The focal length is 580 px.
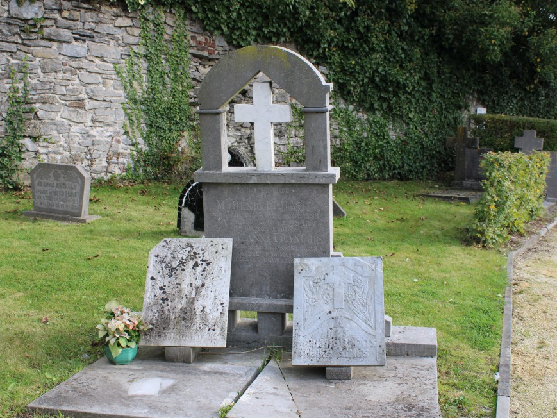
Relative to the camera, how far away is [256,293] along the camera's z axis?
4.69 m

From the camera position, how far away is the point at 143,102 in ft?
40.3

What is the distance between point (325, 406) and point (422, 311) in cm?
238

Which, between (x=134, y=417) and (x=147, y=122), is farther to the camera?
(x=147, y=122)

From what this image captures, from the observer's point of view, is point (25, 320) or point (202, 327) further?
point (25, 320)

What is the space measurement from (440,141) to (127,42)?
8.22 m

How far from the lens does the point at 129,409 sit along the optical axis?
358 centimetres

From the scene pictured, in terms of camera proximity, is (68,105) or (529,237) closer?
(529,237)

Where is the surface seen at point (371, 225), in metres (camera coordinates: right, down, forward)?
(1.52, 0.27, 9.48)

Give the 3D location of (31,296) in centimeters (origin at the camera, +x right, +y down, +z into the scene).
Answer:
(-246, 87, 567)

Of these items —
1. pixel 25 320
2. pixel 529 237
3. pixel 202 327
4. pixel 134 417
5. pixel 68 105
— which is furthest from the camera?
pixel 68 105

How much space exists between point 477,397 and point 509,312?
1889mm

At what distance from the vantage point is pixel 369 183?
1391 cm

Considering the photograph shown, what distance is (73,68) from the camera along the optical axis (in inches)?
445

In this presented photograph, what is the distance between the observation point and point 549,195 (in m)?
12.2

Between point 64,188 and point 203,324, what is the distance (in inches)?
220

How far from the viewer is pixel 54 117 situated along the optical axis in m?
11.2

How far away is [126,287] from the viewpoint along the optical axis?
236 inches

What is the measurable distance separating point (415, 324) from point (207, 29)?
9.35m

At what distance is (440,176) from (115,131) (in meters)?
8.19

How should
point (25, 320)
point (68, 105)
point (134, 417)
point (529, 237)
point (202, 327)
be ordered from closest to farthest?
point (134, 417) < point (202, 327) < point (25, 320) < point (529, 237) < point (68, 105)

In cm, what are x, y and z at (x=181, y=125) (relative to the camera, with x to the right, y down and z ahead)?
(-217, -187, 1284)

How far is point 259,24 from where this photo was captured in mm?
13052
